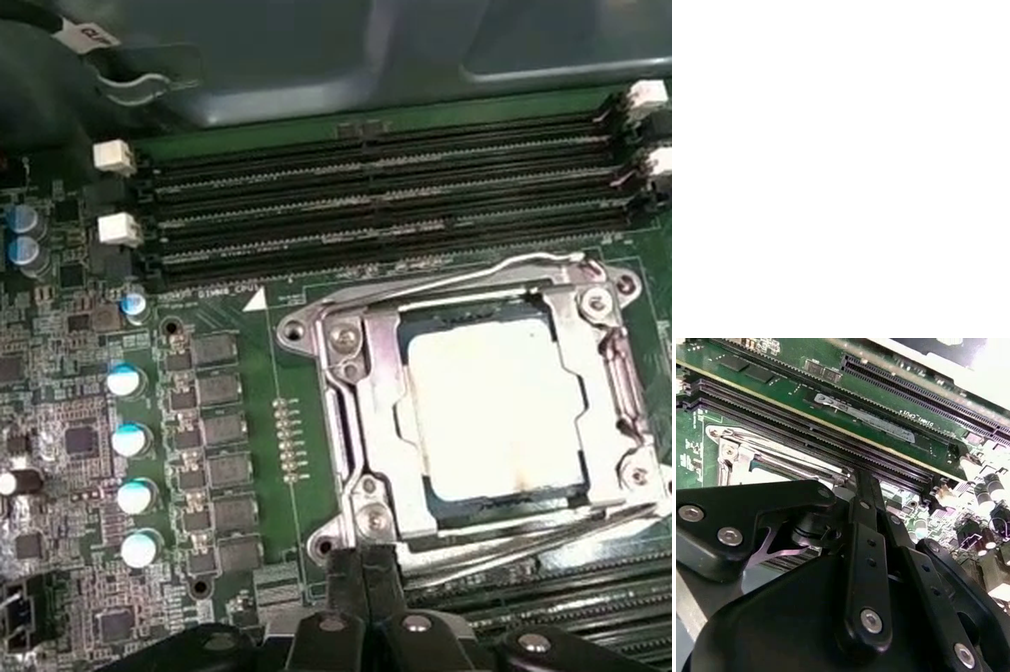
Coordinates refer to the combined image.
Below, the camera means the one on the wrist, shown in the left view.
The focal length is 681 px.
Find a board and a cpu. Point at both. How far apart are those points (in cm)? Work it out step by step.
Board: at (33, 390), depth: about 17.8 cm
Cpu: at (491, 409), depth: about 17.5 cm
Offset in the image plane: about 12.0 cm
Depth offset = 17.8 - 17.5 = 0.3 cm
Straight-line distance = sqrt(offset in the image plane^2 + depth offset^2) = sqrt(12.0^2 + 0.3^2) = 12.0 cm
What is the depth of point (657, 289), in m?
0.193
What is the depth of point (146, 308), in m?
0.182
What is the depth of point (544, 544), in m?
0.173
